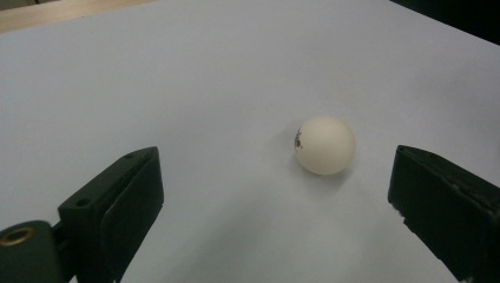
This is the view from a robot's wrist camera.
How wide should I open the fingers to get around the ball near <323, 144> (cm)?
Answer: 3.8
